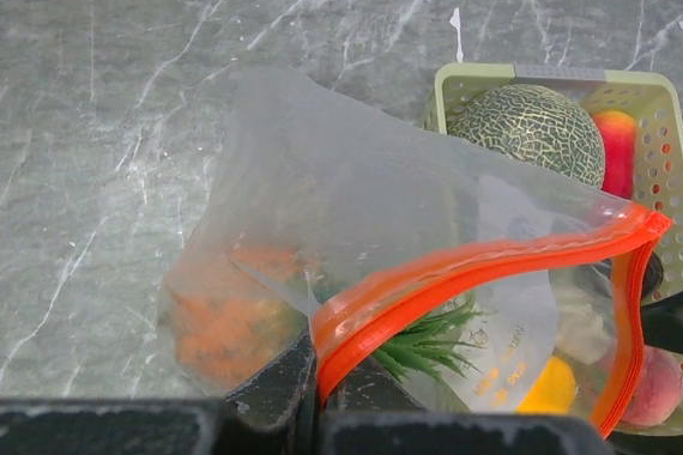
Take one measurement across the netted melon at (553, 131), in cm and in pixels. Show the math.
Actual size ≈ 9.6 cm
Edge pixels: (471, 101), (603, 149)
Size in the image = √((603 - 471)² + (149 - 101)²) = 140 px
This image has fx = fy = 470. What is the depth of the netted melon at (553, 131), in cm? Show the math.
Depth = focal length × actual size / size in the image = 470 × 9.6 / 140 = 32.2 cm
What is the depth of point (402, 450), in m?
0.032
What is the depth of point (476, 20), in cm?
44.5
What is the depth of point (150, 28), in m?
0.380
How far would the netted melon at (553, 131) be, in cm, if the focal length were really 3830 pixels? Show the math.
Depth = focal length × actual size / size in the image = 3830 × 9.6 / 140 = 262.6 cm
